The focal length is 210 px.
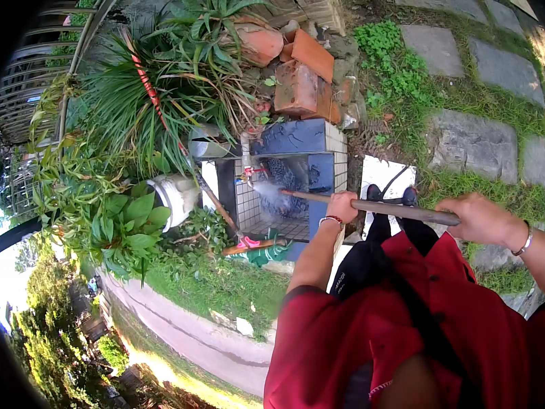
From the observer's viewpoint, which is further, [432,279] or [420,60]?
[420,60]

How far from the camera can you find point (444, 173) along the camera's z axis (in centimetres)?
100.1

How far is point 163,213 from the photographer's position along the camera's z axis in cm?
92.0

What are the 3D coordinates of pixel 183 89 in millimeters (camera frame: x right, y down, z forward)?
(-341, -421, 642)

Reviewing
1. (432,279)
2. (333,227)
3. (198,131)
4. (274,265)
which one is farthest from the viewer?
(274,265)

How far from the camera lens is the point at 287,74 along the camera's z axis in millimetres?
675

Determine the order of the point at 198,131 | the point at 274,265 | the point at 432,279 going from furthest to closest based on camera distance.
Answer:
the point at 274,265 > the point at 198,131 > the point at 432,279

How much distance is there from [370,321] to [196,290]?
2.307 metres

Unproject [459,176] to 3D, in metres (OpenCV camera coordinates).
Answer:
(1.217, -0.185, 0.955)

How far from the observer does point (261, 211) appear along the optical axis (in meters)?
1.346

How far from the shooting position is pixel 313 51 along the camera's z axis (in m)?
0.647

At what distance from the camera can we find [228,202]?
45.94 inches

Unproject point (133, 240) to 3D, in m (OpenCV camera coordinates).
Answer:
(-0.611, 0.154, 0.758)

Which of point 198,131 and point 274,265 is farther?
point 274,265

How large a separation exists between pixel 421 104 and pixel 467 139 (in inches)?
17.11

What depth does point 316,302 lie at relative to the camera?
29.2 centimetres

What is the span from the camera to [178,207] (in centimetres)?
100.2

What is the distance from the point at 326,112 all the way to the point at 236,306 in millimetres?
1853

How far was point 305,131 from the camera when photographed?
68.6cm

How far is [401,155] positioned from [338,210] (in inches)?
34.95

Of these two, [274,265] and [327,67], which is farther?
[274,265]

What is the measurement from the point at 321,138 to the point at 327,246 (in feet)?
1.246

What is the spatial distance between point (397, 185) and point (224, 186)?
1.050m
